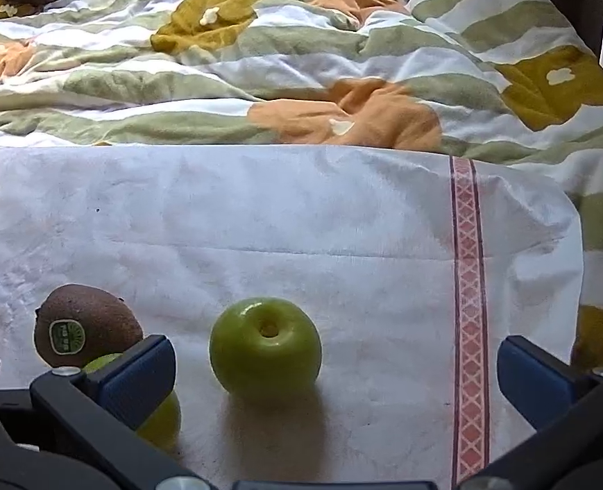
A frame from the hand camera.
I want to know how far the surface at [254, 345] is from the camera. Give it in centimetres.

about 22.8 cm

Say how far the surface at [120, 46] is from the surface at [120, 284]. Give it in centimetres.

about 87.2 cm

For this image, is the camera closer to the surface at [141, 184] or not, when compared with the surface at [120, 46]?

yes

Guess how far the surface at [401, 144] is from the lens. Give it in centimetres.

about 68.3 cm

